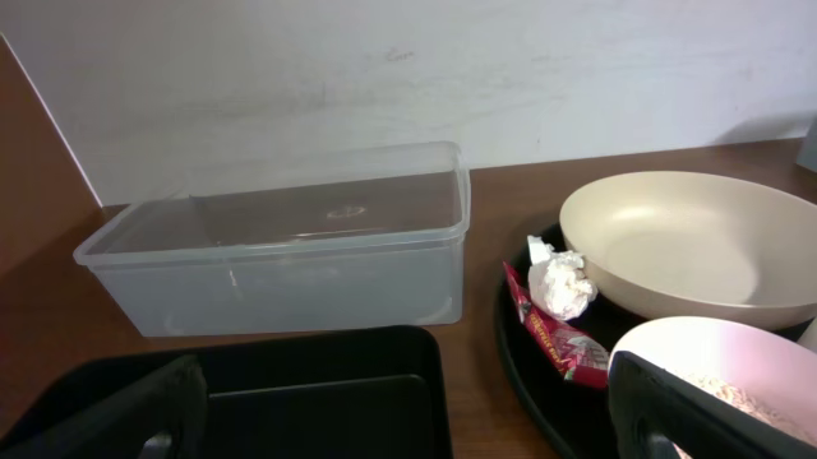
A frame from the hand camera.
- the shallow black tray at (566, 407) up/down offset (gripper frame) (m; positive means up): -0.141
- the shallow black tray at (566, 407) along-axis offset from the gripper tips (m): 0.112
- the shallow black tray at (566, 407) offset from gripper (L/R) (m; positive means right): 0.098
